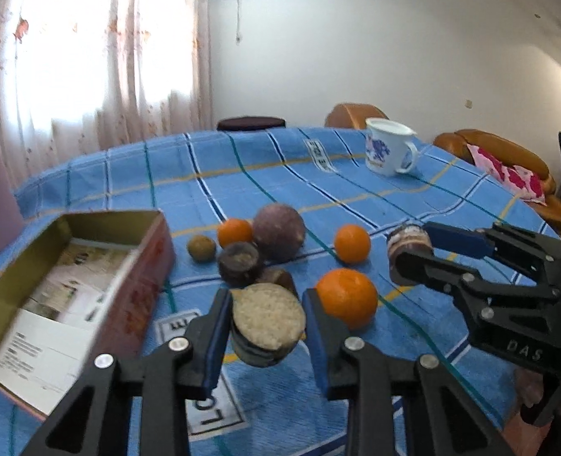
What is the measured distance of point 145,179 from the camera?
36.6 centimetres

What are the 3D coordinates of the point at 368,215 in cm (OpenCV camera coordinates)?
(11.1, -1.5, 30.6)

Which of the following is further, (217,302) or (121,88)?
(121,88)

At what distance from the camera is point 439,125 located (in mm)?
2284

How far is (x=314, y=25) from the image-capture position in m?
1.866

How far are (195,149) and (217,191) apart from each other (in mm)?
112

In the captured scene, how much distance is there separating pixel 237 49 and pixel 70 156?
195.8 centimetres

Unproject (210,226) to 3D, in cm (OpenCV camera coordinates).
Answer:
(-7.8, -0.1, 27.6)

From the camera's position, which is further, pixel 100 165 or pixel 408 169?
pixel 408 169

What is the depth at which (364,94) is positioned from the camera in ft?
7.228

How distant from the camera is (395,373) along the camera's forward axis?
66mm

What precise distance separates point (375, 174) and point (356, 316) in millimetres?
373

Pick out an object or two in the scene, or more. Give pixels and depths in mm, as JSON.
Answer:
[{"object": "tin", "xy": [67, 293], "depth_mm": 167}, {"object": "table", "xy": [357, 185], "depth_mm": 395}]

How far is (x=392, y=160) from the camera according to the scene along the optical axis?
1.450 ft

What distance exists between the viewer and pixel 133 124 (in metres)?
1.234

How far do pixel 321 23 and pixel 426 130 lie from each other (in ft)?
5.197

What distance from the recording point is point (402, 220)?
29.7 cm

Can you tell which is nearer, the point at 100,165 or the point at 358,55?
the point at 100,165
